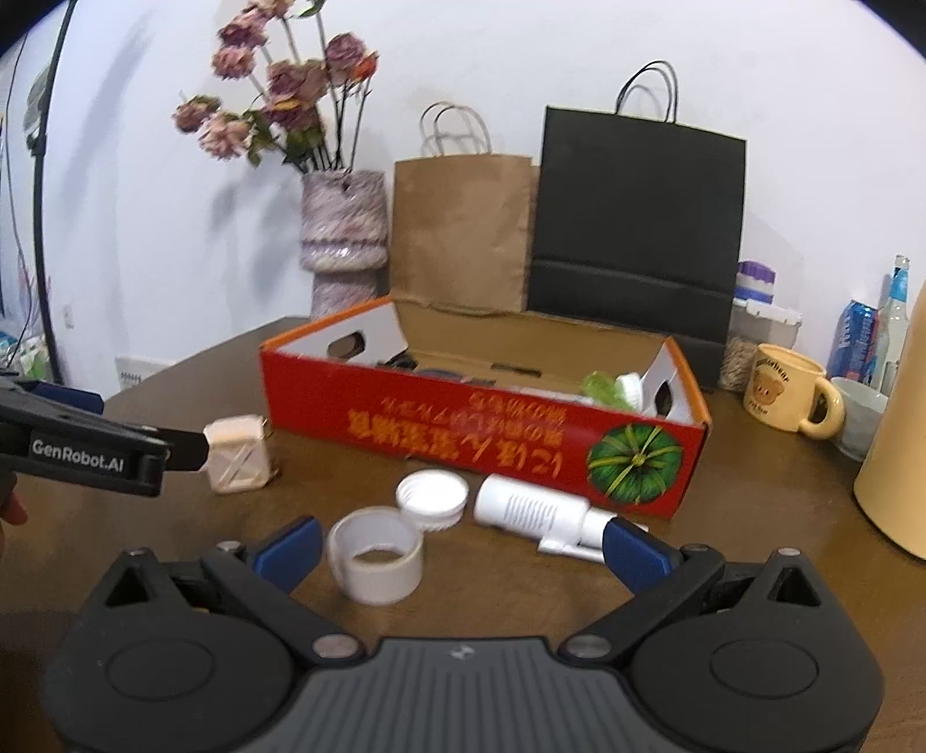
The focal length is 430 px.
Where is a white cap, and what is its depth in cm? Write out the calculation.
Pixel: (432, 499)
Endpoints: (395, 501), (467, 501)
Span in the image = 467 - 395 = 72 px
Real span ≈ 4.2 cm
Depth = focal length * real span / span in the image = 430 * 4.2 / 72 = 25.1 cm
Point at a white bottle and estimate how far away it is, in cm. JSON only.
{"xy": [535, 510], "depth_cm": 22.9}
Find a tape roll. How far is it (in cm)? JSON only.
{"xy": [374, 553], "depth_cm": 22.1}
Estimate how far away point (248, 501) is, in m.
0.254
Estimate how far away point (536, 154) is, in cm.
52.7
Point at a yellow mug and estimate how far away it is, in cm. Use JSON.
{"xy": [789, 397], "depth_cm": 37.8}
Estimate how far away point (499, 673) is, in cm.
5.0
